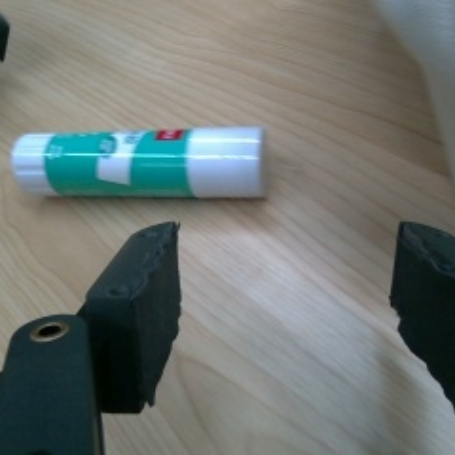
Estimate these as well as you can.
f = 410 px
The glue stick is roughly 0.024 metres across.
